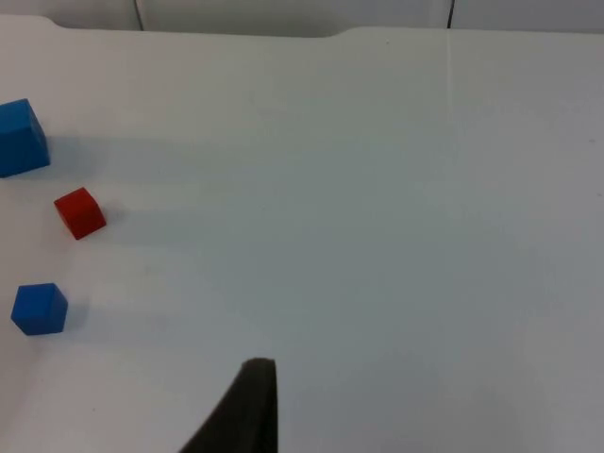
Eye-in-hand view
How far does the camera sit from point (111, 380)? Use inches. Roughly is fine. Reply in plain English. Point (111, 380) sits about 17 inches away.
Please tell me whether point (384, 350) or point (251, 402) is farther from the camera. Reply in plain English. Point (384, 350) is farther.
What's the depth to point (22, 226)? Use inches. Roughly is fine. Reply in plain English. It's 21 inches away.
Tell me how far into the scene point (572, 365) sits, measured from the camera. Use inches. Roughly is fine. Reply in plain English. Roughly 16 inches from the viewpoint.
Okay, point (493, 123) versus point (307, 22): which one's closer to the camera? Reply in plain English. The closer one is point (493, 123).
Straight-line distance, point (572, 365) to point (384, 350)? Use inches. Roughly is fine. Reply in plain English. That's roughly 5 inches.
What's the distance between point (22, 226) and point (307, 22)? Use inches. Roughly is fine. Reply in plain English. Best guess: 17 inches.
